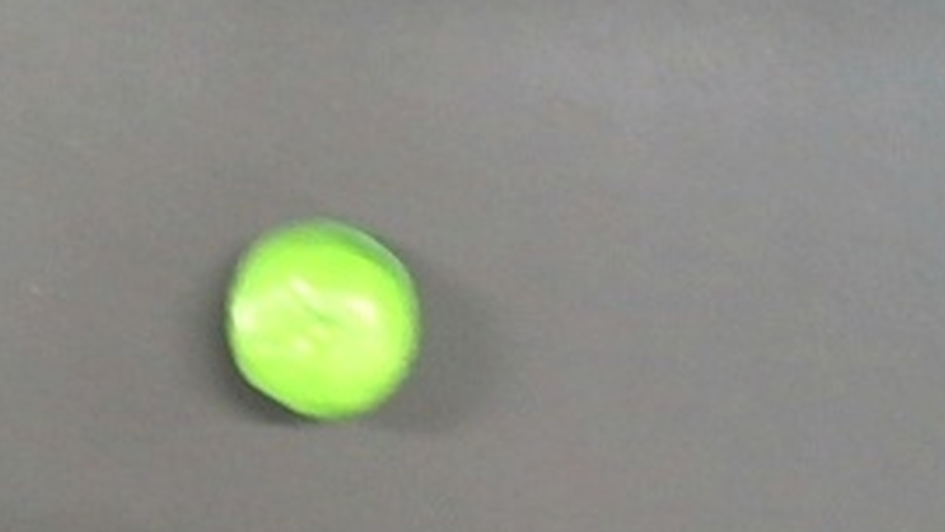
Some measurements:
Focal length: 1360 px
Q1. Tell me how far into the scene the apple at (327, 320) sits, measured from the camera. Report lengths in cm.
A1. 51.4 centimeters

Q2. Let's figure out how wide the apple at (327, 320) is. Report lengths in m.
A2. 0.076 meters

